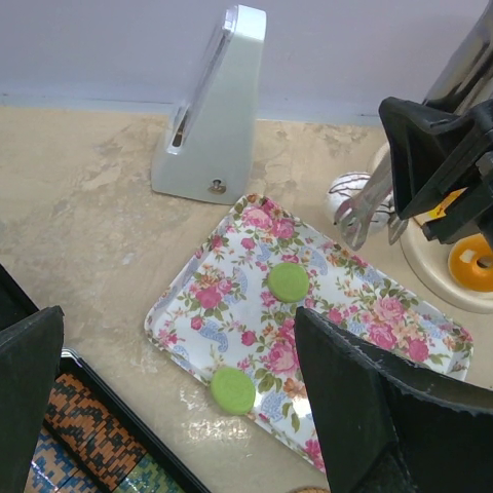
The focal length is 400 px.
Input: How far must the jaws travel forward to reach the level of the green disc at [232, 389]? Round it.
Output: 7 cm.
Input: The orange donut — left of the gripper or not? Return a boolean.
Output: False
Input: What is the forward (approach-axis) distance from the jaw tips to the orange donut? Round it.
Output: 19 cm.
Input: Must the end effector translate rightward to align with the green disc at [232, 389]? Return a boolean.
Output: True
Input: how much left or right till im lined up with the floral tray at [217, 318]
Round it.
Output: 3 cm right.
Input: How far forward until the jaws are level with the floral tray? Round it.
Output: 14 cm.
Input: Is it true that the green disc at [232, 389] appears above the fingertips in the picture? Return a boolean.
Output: False.
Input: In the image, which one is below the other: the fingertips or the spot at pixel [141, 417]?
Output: The spot at pixel [141, 417].
